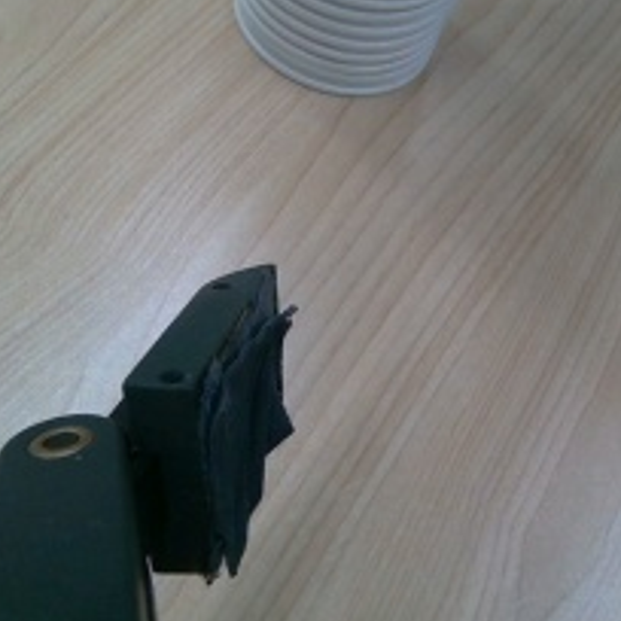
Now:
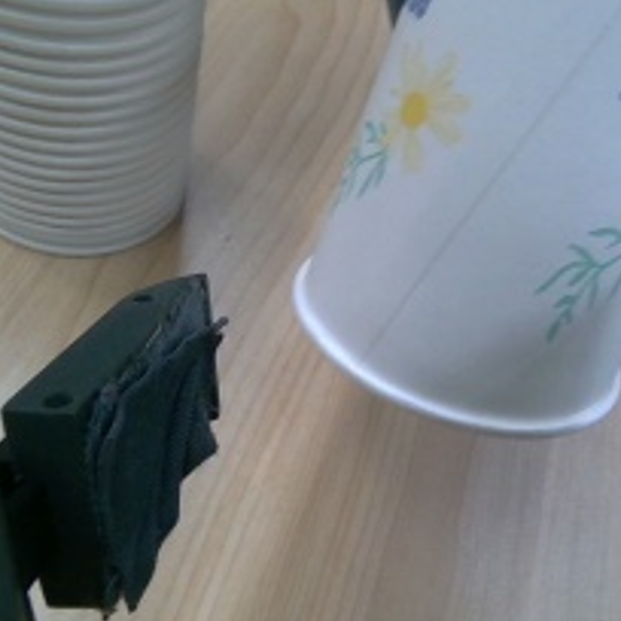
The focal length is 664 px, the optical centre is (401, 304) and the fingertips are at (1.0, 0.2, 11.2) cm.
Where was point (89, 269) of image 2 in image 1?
[336, 109]
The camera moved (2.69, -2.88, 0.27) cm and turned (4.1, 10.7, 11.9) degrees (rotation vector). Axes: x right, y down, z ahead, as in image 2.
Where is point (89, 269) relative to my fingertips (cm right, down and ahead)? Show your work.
In image 1: (336, 109)
Lens distortion: small
Corrected for the turn = (336, 109) rotated by (-4.1, -10.7, -11.9) degrees = (175, 183)
Shift in x = 175 - 89 = 86 px
Pixels from centre = 175 - 401 = -226 px
Depth = (focal length · move right - pixels from centre · move ahead) / shift = (664 · 2.69 - (-226) · 0.27) / 86 = (1786.16 - (-61.02)) / 86 = 1847.18 / 86 = 21.5 cm
Right of the camera = (x - centre x) · depth / focal length = (89 - 401) · 21.5 / 664 = -10.1 cm
Down from the camera = (y - centre y) · depth / focal length = (269 - 304) · 21.5 / 664 = -1.1 cm
Offset = (right, down, depth) - fingertips = (-10.1, -1.1, 21.5) - (1.0, 0.2, 11.2) = (-11.1, -1.3, 10.3) cm
Would closing now pinch that exact spot? no
